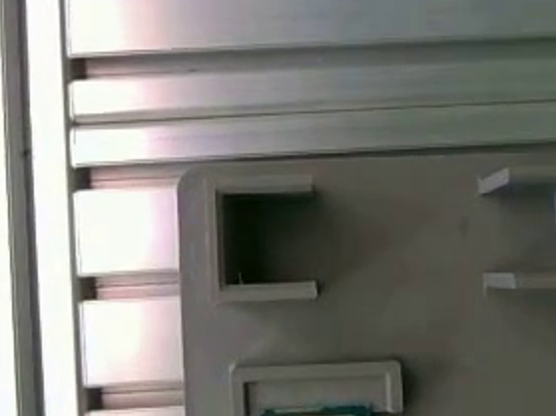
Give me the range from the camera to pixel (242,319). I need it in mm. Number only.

281

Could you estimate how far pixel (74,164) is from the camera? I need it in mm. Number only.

294

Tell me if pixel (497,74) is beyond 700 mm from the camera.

No.

